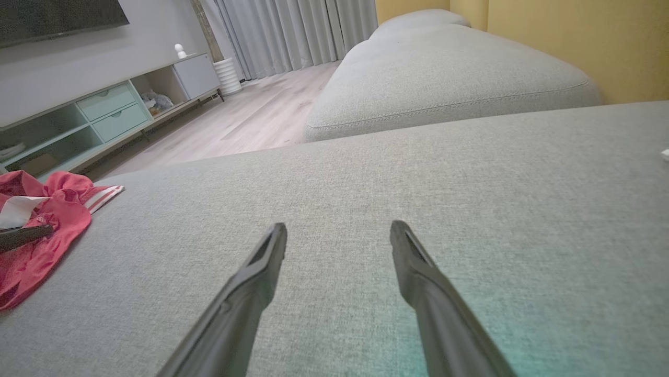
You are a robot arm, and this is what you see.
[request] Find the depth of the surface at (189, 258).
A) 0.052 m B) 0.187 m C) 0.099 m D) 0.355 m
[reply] B) 0.187 m
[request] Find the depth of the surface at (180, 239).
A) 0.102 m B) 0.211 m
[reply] B) 0.211 m
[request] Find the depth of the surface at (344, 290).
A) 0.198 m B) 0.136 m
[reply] B) 0.136 m
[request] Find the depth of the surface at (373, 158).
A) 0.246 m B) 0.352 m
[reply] A) 0.246 m
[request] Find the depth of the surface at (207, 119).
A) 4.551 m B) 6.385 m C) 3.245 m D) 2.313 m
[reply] D) 2.313 m
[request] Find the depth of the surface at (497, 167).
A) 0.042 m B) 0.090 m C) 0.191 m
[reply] C) 0.191 m
